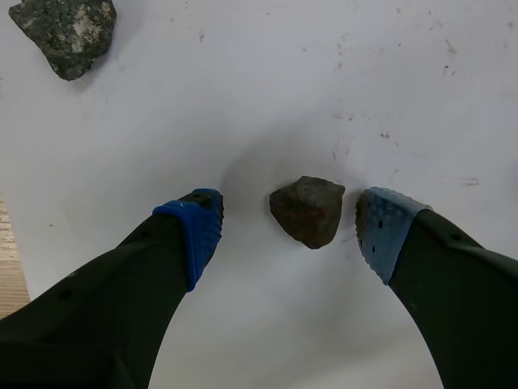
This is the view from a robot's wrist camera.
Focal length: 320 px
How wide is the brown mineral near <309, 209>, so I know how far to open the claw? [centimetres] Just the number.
2.4

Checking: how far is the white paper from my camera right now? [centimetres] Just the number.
10.1

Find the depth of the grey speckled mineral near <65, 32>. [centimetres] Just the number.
8.5

